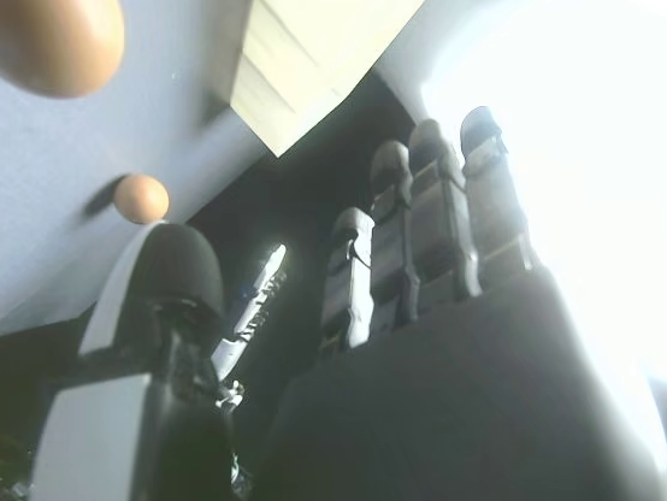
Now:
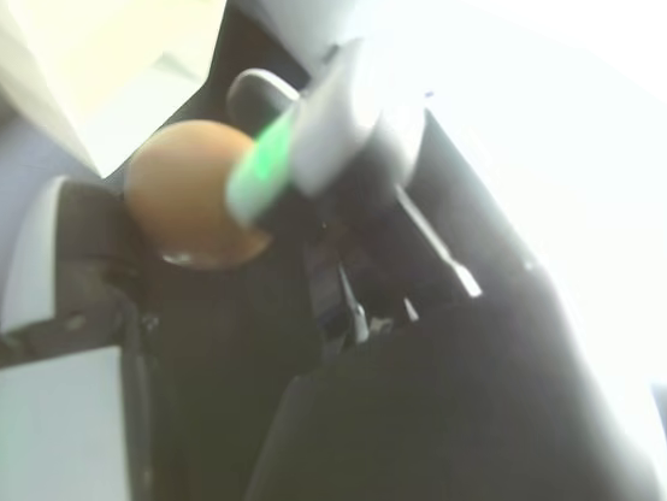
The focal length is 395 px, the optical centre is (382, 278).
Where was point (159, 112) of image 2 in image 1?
[314, 117]
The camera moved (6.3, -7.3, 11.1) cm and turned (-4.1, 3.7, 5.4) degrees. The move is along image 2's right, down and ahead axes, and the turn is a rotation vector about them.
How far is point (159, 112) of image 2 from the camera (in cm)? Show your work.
Match in image 1: (314, 117)
Lens distortion: small
With the camera's turn undone = (314, 117) rotated by (4.1, -3.7, -5.4) degrees = (268, 89)
Parallax in x = 268 − 159 = 109 px
Pixels from centre = 268 − 382 = -114 px
Depth = (focal length × move right − pixels from centre × move ahead) / parallax = (395 × 6.3 − (-114) × 11.1) / 109 = (2488.5 − (-1265.4)) / 109 = 3753.9 / 109 = 34.4 cm
